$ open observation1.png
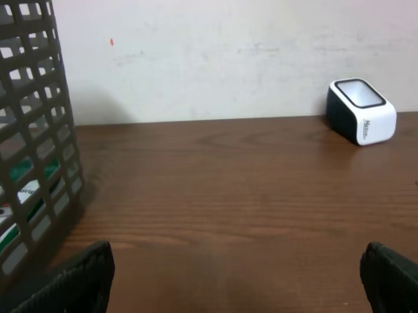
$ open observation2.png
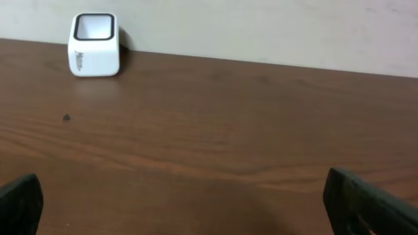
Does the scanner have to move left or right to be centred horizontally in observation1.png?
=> left
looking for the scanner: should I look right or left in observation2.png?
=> left
